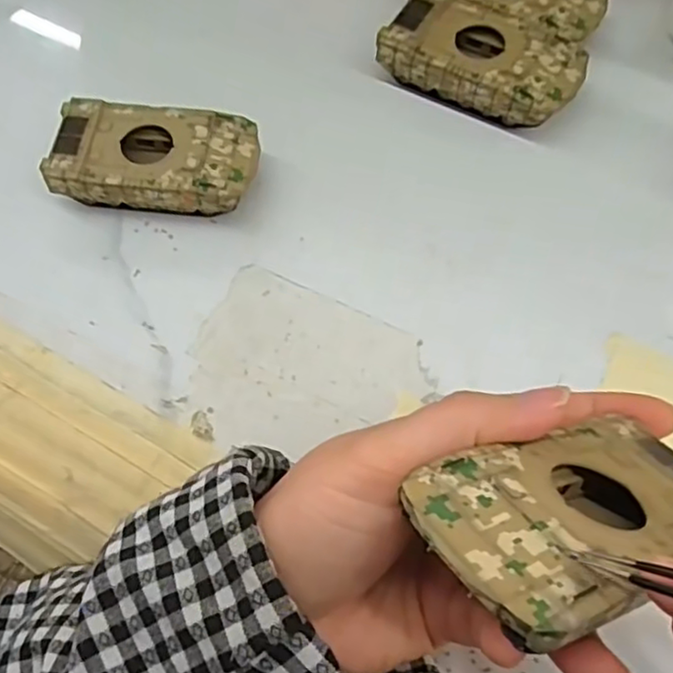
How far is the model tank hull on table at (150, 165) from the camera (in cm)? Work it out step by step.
Endpoints: (50, 147), (258, 167)
Real size: about 10.1 cm
Size in pixels = sqrt((258 - 50)^2 + (167 - 147)^2) = 209 px
Focal length: about 670 px
Distance from the camera = focal length * real size / size in pixels = 670 * 10.1 / 209 = 32.4 cm
